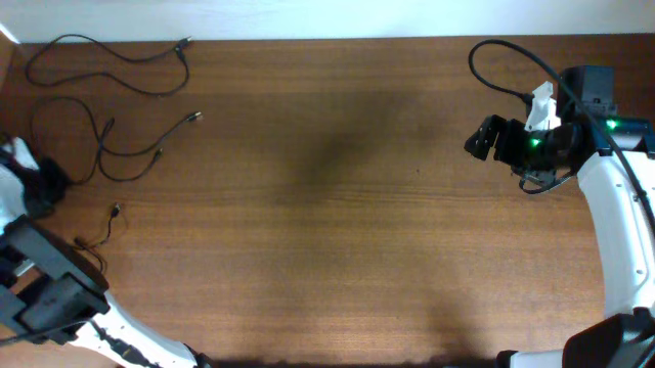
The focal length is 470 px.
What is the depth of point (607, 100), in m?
0.57
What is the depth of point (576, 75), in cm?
59.3
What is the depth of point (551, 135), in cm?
62.3
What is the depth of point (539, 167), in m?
0.65
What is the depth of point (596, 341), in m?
0.44
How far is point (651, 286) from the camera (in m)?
0.42
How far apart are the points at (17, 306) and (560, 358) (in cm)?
60.3
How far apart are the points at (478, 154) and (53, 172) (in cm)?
70.6
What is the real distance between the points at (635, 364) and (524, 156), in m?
0.32
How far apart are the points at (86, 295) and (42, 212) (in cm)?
37.6
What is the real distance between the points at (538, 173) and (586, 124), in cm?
17.8
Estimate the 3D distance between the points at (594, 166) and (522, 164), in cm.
17.6
